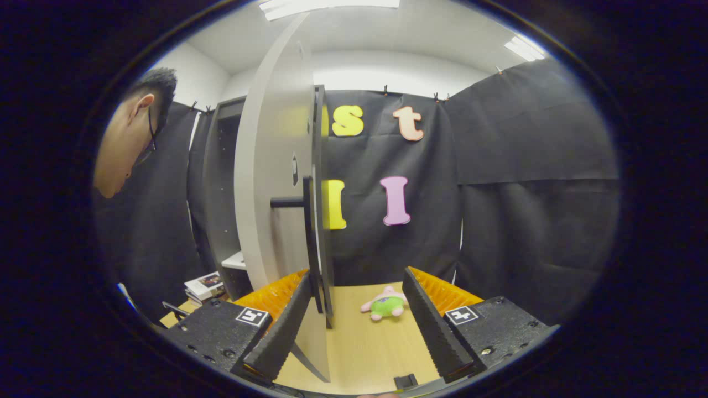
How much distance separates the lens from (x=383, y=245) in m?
1.05

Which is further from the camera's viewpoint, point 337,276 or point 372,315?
point 337,276

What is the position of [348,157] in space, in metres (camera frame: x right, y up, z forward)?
(-0.044, 0.327, 1.086)

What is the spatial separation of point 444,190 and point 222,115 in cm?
127.3

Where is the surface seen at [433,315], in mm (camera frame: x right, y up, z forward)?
(45, -72, 75)

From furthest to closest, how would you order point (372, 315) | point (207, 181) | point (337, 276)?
point (337, 276) → point (372, 315) → point (207, 181)

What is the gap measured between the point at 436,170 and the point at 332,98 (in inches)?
37.90

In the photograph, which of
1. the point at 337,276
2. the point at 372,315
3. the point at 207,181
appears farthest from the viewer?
the point at 337,276

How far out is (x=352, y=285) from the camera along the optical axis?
1026 millimetres

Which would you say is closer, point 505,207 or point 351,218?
point 505,207

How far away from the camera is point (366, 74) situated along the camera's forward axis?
1.14m

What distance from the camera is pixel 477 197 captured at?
2.955 feet

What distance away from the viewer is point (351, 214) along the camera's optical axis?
1060mm

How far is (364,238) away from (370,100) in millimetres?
1113

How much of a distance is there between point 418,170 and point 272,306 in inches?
44.88

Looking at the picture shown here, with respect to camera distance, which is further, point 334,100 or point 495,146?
point 334,100

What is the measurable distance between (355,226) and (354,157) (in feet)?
1.59

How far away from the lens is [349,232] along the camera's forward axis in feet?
3.44

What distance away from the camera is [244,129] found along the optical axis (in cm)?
11.5

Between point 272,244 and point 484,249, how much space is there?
110.9cm

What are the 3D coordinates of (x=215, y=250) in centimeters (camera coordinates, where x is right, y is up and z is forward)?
(-47.6, -18.0, 44.3)

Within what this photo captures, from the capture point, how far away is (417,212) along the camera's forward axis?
1065mm

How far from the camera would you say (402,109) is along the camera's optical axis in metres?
1.11
